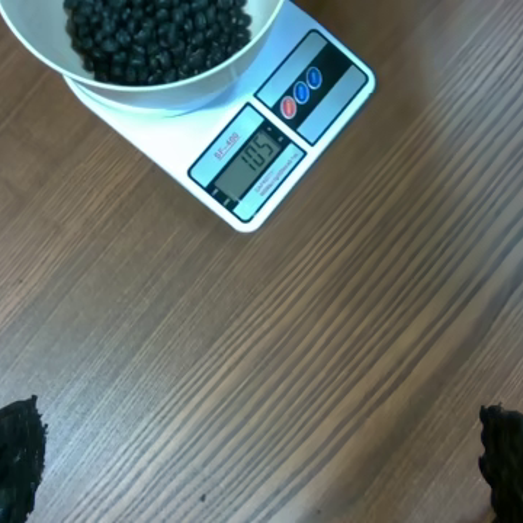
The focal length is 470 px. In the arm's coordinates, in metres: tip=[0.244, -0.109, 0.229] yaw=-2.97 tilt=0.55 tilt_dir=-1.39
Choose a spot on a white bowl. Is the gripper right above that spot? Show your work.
White bowl: pixel (44, 23)
Going straight down, the gripper lands at: (274, 343)
Error right in the picture ≈ -0.137 m
Error up in the picture ≈ 0.189 m
Picture right, in the arm's axes = (cos(yaw), sin(yaw)) = (cos(-2.97), sin(-2.97)) = (-0.985, -0.171)
Picture up, in the arm's axes = (-sin(yaw), cos(yaw)) = (0.171, -0.985)
Move = error right × picture right + error up × picture up = -0.137 × (-0.985, -0.171) + 0.189 × (0.171, -0.985) = (0.167, -0.163) m
New position = tip + move = (0.244, -0.109) + (0.167, -0.163) = (0.411, -0.272) m
Length of the move = √(0.167² + (-0.163)²) = 0.233 m
Lined up (within 0.02 m)? 0.233 ≥ 0.02, so no
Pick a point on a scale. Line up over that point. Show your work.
Scale: pixel (237, 147)
Going straight down, the gripper lands at: (274, 343)
Error right in the picture ≈ -0.027 m
Error up in the picture ≈ 0.136 m
Picture right, in the arm's axes = (cos(yaw), sin(yaw)) = (cos(-2.97), sin(-2.97)) = (-0.985, -0.171)
Picture up, in the arm's axes = (-sin(yaw), cos(yaw)) = (0.171, -0.985)
Move = error right × picture right + error up × picture up = -0.027 × (-0.985, -0.171) + 0.136 × (0.171, -0.985) = (0.050, -0.129) m
New position = tip + move = (0.244, -0.109) + (0.050, -0.129) = (0.294, -0.238) m
Length of the move = √(0.050² + (-0.129)²) = 0.138 m
Lined up before the move (within 0.02 m)? 0.138 ≥ 0.02, so no
